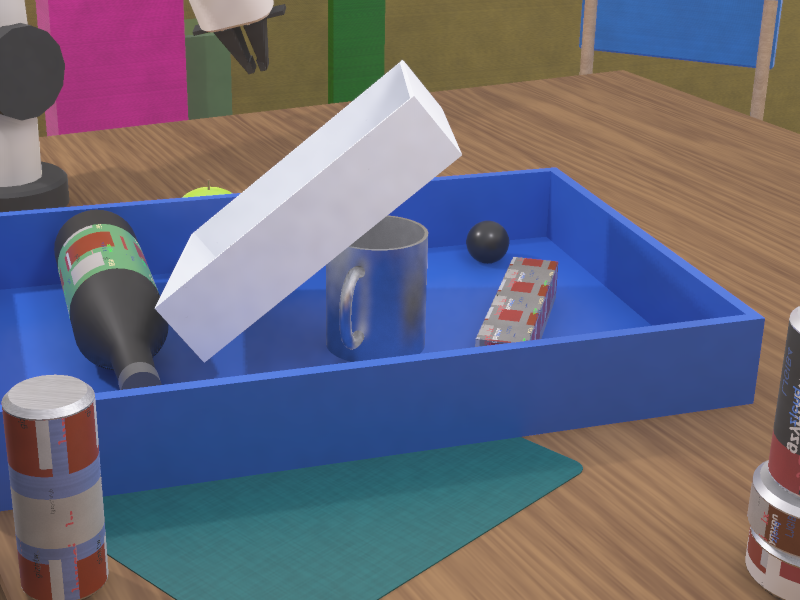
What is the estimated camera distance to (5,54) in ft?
4.49

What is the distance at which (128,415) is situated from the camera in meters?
0.92

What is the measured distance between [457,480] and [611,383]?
0.502 ft

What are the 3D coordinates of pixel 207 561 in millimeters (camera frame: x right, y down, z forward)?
(-123, 168, 867)

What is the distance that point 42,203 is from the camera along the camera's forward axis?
143.9 centimetres

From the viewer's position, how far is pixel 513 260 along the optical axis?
1254mm

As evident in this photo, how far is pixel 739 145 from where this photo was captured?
1.76m

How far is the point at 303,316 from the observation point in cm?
121.8

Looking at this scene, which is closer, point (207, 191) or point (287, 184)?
point (287, 184)

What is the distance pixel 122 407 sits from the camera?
91.5 centimetres

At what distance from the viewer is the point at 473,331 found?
1.20 metres

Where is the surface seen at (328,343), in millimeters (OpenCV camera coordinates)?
(-61, 37, 1152)

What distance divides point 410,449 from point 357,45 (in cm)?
253.9

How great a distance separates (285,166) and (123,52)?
5.266 ft

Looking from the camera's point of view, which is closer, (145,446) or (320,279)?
(145,446)

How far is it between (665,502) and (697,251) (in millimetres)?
509

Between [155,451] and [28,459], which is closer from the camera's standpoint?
[28,459]
